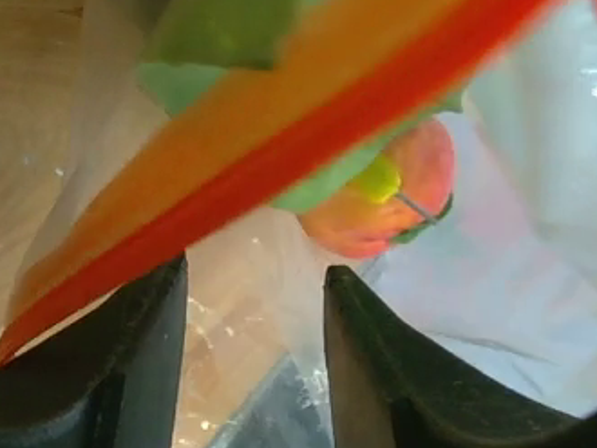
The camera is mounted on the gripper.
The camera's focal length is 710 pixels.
<question>i need the depth for point (422, 2)
A: 9 mm
B: 87 mm
C: 19 mm
D: 41 mm</question>
<answer>B</answer>
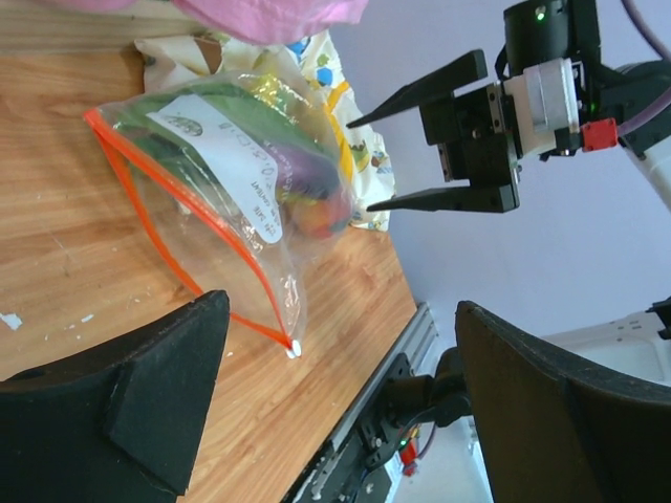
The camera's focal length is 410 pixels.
<question>i need the depth for point (390, 123)
A: 801 mm
B: 1474 mm</question>
<answer>A</answer>
